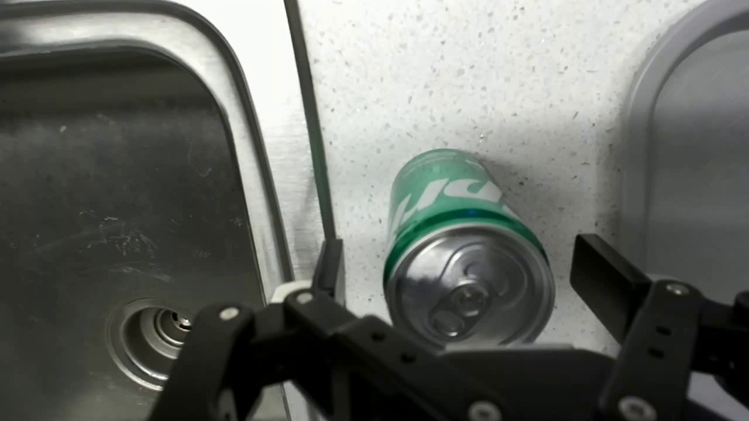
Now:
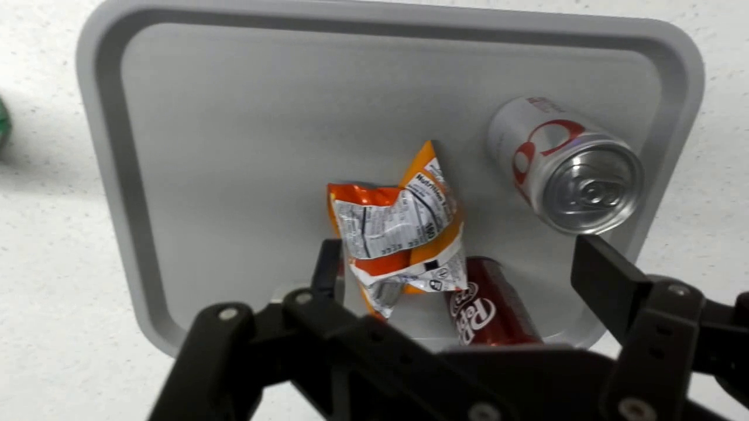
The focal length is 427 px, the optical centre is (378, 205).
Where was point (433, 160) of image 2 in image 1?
out of view
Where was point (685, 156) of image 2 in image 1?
out of view
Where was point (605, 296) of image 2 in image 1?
on the gripper
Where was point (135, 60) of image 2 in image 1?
[677, 91]
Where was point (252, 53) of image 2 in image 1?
out of view
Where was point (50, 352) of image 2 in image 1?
out of view
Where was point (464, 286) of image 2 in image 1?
out of view
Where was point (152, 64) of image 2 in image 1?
[699, 92]
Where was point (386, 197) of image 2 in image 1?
out of view
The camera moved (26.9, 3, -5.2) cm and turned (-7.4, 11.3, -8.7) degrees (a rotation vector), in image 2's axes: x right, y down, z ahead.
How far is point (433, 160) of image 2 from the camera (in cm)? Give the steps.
Match in image 1: out of view, so can't triangulate
Depth by eye ≈ 29.5 cm
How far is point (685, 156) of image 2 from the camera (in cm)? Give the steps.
Match in image 1: out of view, so can't triangulate
Depth by eye ≈ 33.6 cm
